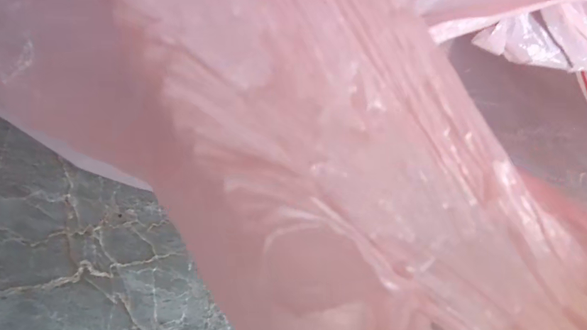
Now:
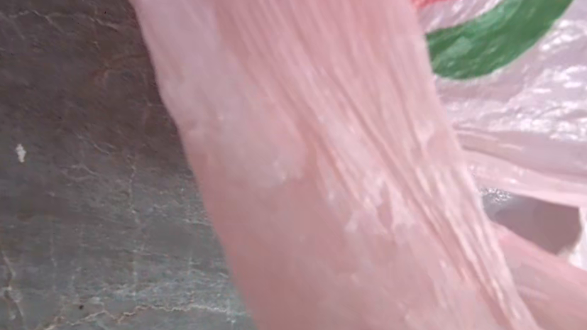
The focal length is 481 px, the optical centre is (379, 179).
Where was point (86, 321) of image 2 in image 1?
[123, 226]
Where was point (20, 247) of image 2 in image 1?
[76, 166]
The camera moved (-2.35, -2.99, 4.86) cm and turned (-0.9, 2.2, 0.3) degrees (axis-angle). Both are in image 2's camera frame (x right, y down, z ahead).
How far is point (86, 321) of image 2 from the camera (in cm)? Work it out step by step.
Same point in image 1: (123, 226)
Lens distortion: small, but non-square pixels can throw off triangulation
Depth ≈ 17.2 cm
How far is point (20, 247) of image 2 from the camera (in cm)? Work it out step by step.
Same point in image 1: (76, 166)
Lens distortion: small
With the camera's turn undone = (76, 166) rotated by (0.9, -2.2, -0.3) degrees = (49, 160)
Disparity in y = 160 − 247 = -87 px
Pixels from centre = 160 − 179 = -19 px
Depth = (focal length × move down − pixels from centre × move ahead) ÷ disparity = (481 × (-2.99) − (-19) × 4.86) ÷ (-87) = (-1438.19 − (-92.34)) ÷ (-87) = -1345.85 ÷ (-87) = 15.5 cm
